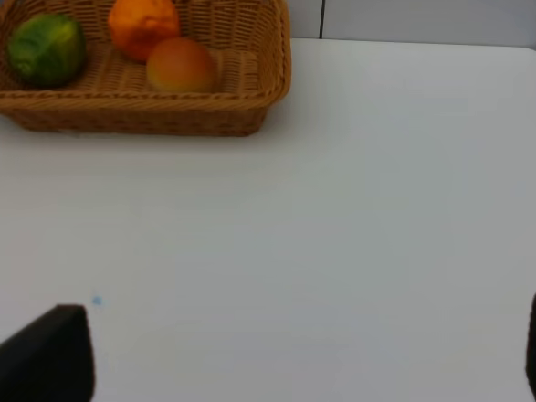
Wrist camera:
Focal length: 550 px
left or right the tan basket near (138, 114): left
